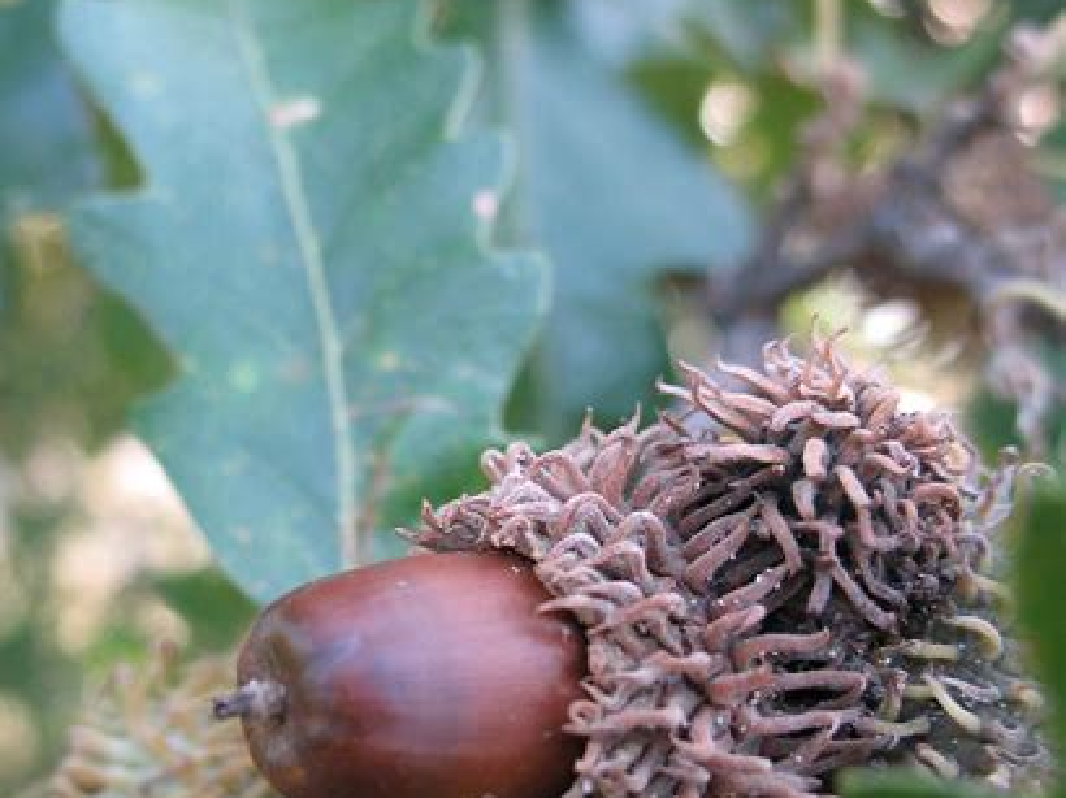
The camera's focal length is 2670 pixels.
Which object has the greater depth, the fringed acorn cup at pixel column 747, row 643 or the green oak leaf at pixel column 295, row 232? the green oak leaf
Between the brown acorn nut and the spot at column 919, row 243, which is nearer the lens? the brown acorn nut
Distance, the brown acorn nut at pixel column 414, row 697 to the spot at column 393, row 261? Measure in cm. 7.0 cm
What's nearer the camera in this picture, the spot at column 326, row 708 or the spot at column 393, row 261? the spot at column 326, row 708
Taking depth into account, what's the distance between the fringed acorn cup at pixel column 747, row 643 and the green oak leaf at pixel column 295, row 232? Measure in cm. 7.9 cm
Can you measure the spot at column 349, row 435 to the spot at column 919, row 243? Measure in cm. 6.9 cm
